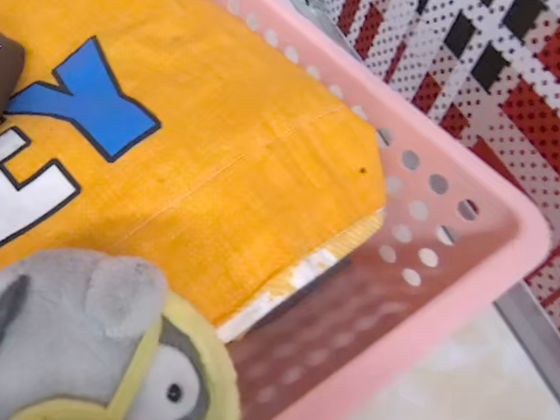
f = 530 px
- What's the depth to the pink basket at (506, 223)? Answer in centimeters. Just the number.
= 22.8
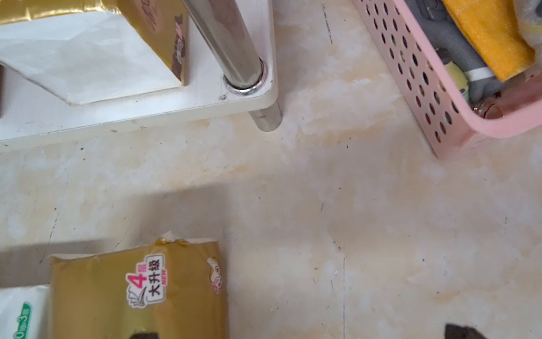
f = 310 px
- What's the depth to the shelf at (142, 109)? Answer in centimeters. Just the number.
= 22.9
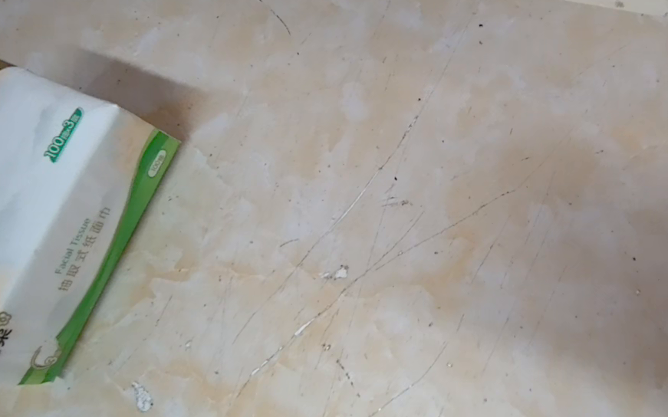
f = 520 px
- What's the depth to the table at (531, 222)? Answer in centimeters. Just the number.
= 24.8
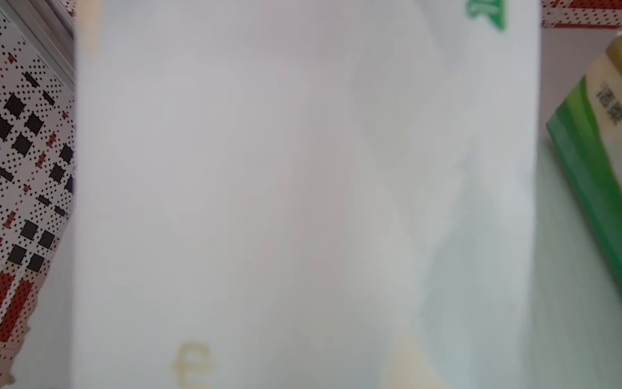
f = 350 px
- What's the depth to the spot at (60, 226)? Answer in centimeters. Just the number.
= 50.1
